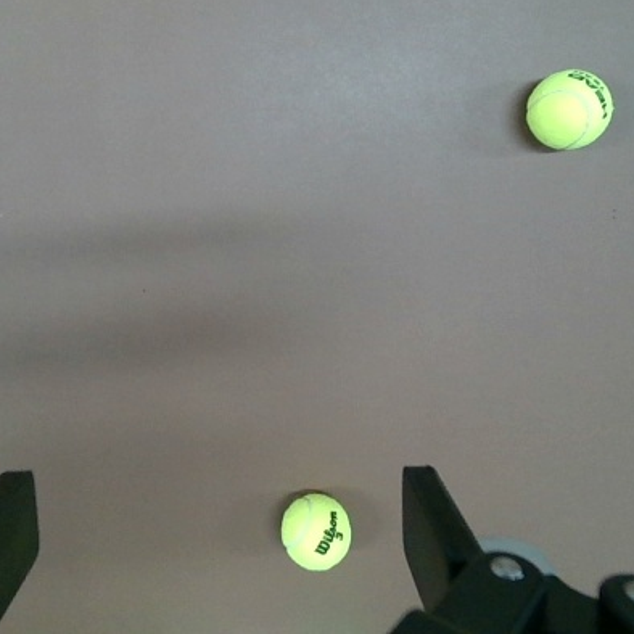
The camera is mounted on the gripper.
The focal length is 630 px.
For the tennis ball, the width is 6.8 cm.
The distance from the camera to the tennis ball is 58.4 cm.
